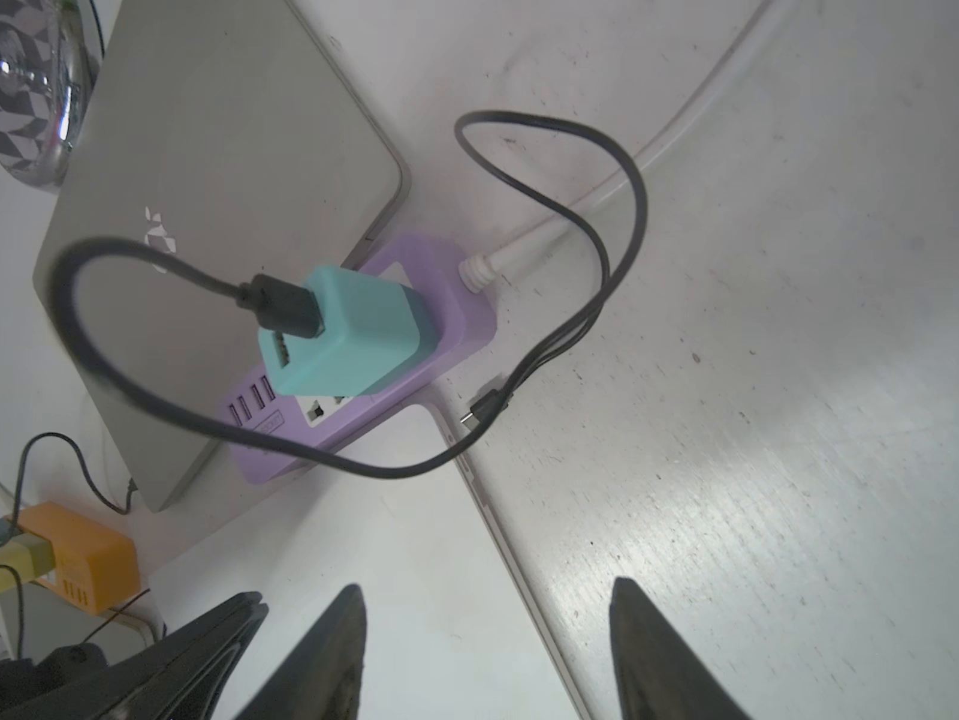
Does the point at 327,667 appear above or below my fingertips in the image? Below
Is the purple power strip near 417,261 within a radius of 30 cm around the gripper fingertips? Yep
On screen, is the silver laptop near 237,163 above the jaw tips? Yep
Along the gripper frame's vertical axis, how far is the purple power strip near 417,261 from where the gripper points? Up 5.3 cm
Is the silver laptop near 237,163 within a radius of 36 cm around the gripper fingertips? Yep
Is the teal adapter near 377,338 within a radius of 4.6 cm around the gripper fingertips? Nope
